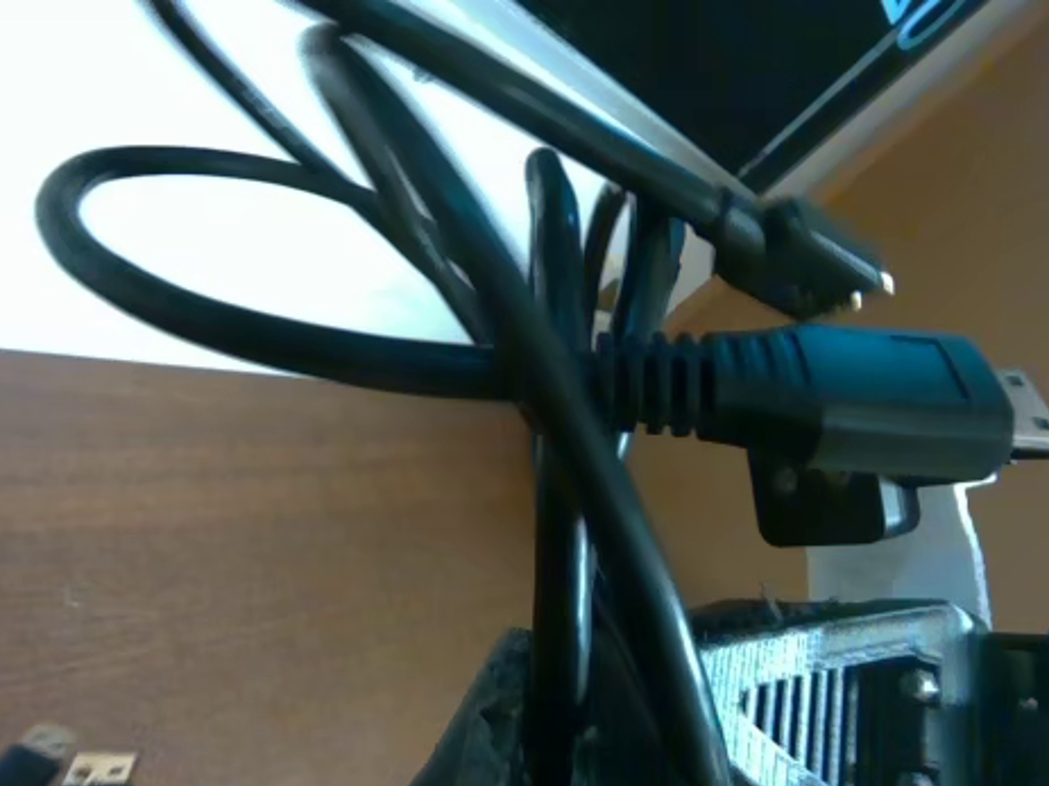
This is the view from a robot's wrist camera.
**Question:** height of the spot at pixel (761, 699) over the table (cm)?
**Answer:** About 41.6 centimeters

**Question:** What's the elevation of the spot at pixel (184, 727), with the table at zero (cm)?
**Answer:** About 0.0 centimeters

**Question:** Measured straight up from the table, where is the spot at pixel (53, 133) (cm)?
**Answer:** About 19.2 centimeters

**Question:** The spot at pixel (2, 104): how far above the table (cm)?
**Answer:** About 20.0 centimeters

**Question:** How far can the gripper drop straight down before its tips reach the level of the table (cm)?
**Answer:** About 42.3 centimeters

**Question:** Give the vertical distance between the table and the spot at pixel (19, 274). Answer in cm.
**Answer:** About 7.6 centimeters

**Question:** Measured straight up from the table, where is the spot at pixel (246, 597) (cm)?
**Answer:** About 0.0 centimeters

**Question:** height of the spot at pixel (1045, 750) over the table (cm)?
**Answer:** About 44.5 centimeters

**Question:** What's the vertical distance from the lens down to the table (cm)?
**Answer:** About 48.4 centimeters

